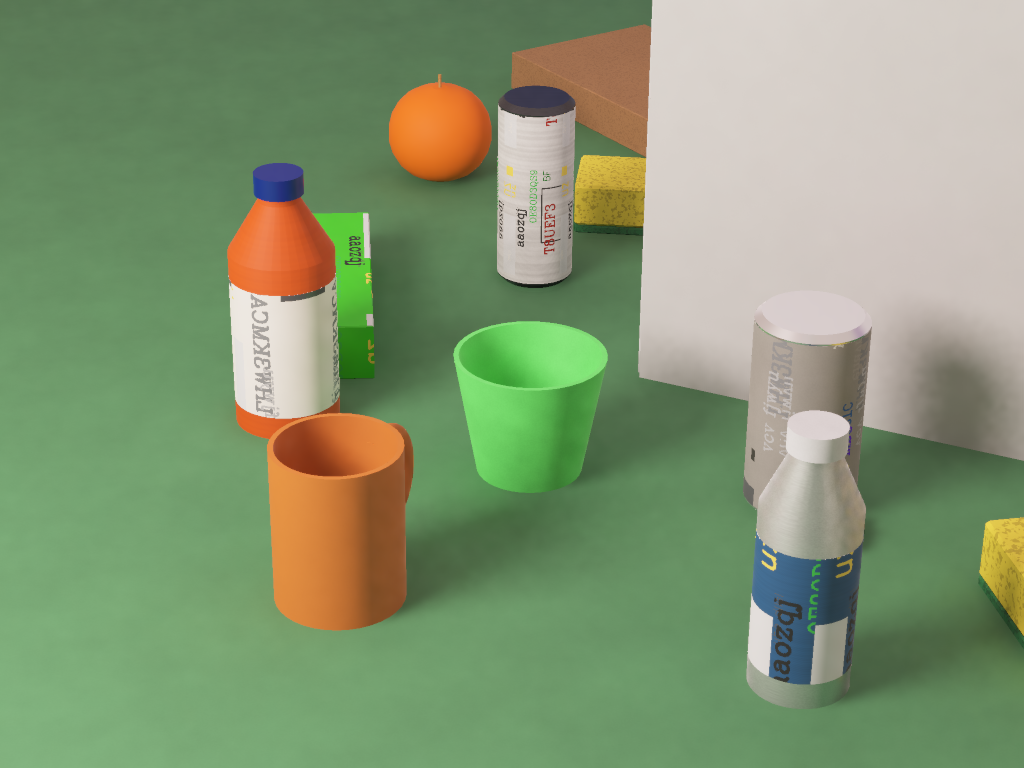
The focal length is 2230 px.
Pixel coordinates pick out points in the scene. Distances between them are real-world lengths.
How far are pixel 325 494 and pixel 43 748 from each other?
0.620ft

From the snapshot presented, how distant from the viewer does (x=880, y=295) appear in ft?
4.438

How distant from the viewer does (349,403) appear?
55.75 inches

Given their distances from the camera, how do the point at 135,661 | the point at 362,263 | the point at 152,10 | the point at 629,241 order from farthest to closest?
1. the point at 152,10
2. the point at 629,241
3. the point at 362,263
4. the point at 135,661

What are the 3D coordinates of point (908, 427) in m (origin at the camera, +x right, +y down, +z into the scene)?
(0.245, 0.027, 1.382)

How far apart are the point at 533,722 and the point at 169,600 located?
8.84 inches

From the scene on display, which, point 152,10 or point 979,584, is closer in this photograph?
point 979,584

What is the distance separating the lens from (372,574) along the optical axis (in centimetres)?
117.8

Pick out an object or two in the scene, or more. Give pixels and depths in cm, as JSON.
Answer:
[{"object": "mug", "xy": [339, 519], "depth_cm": 115.6}, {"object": "bottle", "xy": [282, 307], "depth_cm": 133.1}]

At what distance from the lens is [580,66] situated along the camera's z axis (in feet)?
6.200

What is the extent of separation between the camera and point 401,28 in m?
2.078

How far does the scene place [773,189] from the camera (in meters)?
1.354

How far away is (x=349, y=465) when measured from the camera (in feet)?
4.002

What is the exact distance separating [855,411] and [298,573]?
0.329 m

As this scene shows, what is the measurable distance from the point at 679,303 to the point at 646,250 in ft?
0.131

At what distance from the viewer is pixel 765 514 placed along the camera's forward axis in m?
1.094

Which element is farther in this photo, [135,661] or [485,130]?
[485,130]

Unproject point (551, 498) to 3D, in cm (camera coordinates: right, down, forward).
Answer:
(2.3, 6.7, 131.2)
